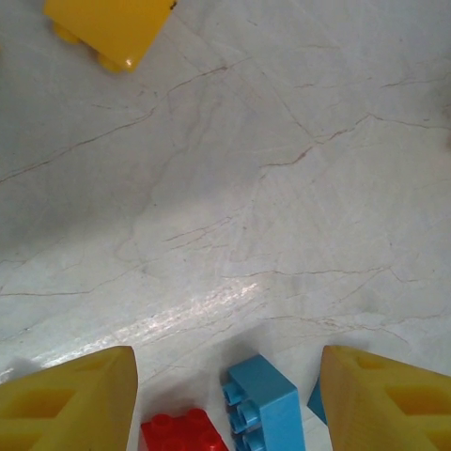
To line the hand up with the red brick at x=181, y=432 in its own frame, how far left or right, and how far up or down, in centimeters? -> Left by 1.9 cm and down by 7.4 cm.
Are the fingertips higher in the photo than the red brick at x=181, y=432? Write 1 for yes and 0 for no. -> 1.
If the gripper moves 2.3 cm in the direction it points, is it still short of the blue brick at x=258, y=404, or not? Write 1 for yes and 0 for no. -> 1
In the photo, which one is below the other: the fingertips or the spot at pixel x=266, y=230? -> The fingertips.
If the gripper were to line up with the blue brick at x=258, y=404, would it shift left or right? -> Right.
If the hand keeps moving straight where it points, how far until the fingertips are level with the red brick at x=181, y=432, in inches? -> ~1.3 in.
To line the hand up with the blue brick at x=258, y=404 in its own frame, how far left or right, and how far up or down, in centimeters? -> Right by 1.3 cm and down by 6.0 cm.
